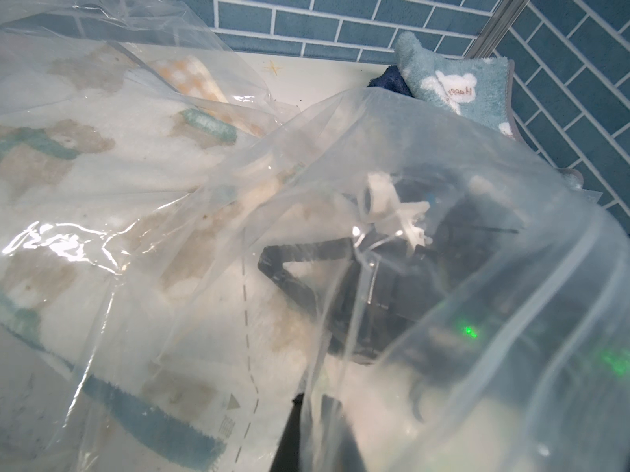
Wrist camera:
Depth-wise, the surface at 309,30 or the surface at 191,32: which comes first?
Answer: The surface at 191,32.
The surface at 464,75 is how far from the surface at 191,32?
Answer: 16.1 in.
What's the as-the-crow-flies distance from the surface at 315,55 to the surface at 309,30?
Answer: 1.6 in.
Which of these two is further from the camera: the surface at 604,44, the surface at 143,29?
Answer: The surface at 604,44.
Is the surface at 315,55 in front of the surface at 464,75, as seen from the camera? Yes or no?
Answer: No.
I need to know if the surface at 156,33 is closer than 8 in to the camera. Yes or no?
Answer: No.
